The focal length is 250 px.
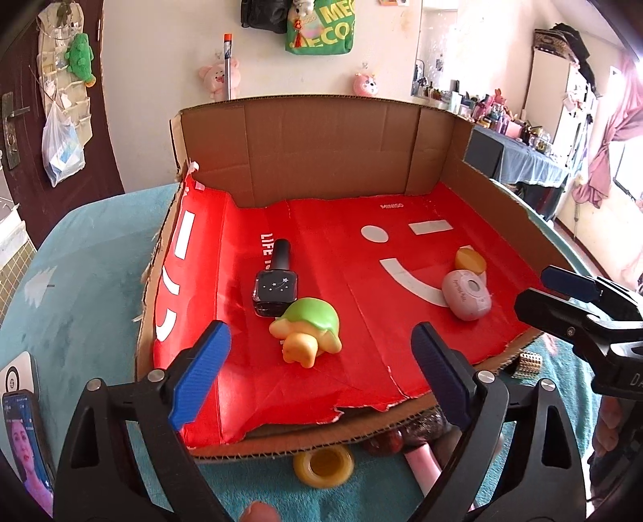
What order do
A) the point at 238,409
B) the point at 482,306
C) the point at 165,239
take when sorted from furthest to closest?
the point at 482,306 → the point at 165,239 → the point at 238,409

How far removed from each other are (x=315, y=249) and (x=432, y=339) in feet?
0.555

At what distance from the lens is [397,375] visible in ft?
0.506

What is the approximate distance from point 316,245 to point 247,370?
0.459ft

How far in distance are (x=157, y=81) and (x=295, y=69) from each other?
27.43 inches

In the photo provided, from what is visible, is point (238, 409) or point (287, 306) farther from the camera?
point (287, 306)

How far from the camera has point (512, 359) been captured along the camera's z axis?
0.122 metres

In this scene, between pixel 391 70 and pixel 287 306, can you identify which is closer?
pixel 287 306

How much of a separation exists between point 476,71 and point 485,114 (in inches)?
14.81

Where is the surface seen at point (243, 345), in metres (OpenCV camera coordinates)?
(-0.055, 0.064, 0.164)

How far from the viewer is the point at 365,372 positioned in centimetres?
15.8

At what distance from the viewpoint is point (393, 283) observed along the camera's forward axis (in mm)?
219

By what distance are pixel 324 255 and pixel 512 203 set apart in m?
0.231

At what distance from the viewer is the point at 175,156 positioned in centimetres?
19.3

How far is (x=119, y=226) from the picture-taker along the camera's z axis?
10.55 inches

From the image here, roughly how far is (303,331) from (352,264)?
103 mm

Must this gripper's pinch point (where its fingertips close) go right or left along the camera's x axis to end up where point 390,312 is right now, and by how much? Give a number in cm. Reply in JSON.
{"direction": "right", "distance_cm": 5.9}

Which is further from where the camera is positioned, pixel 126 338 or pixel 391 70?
pixel 391 70

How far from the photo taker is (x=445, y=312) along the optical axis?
19.9 cm

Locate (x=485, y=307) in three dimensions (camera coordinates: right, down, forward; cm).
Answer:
(14.6, 4.5, 17.9)

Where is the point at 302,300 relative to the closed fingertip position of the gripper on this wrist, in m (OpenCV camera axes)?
(-0.011, -0.005, 0.035)

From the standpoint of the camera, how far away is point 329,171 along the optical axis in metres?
0.291

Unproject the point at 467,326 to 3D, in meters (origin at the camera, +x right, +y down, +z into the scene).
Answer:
(0.133, 0.063, 0.188)

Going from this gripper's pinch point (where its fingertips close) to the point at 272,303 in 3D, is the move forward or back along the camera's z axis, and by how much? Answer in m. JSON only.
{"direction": "forward", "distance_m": 0.046}

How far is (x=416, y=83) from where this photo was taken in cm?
115.9

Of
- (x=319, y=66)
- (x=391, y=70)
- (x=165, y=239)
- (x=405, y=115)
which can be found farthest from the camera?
(x=391, y=70)

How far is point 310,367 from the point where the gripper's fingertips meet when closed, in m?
0.051
